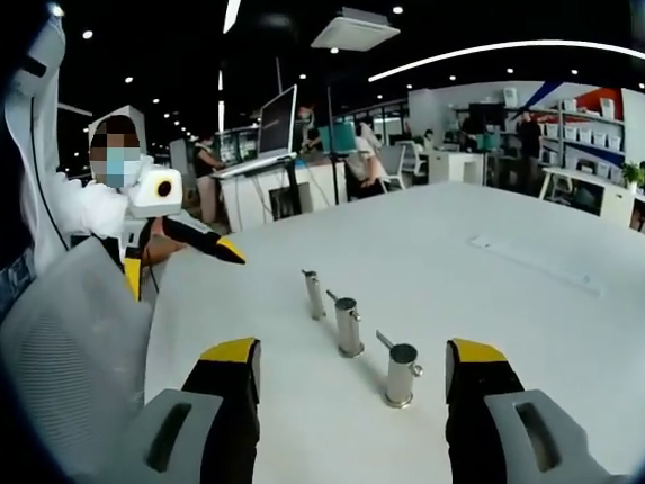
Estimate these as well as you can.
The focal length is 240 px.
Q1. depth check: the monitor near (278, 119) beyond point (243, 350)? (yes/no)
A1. Yes

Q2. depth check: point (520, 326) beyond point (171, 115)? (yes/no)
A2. No

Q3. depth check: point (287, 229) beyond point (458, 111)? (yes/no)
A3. No

